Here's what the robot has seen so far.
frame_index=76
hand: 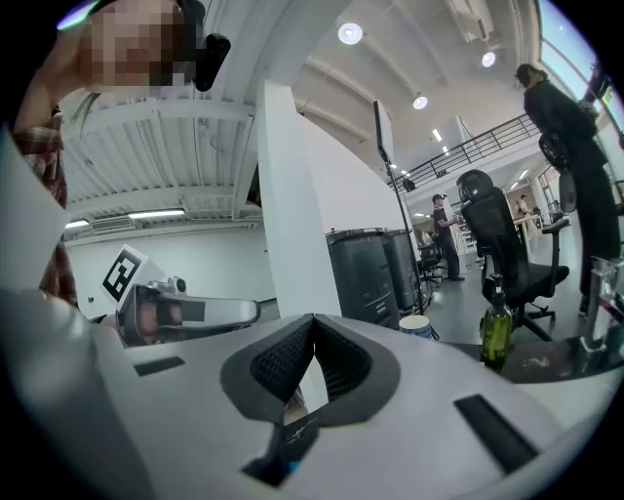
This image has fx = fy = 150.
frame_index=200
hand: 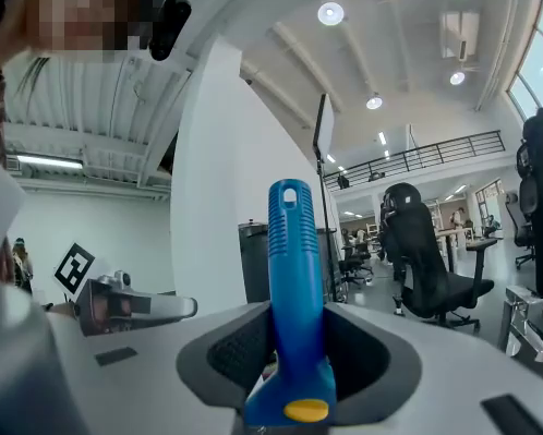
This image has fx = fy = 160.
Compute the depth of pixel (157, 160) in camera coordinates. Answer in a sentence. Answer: It's roughly 235.3 cm from the lens.
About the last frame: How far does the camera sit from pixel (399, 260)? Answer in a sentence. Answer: It's roughly 91.3 cm from the lens.
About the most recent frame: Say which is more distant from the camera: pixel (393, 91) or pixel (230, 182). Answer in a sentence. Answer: That would be pixel (393, 91).
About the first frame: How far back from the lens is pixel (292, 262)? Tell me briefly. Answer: 62.1 cm or so.
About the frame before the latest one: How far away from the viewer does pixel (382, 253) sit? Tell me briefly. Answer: Maybe 116.8 cm.
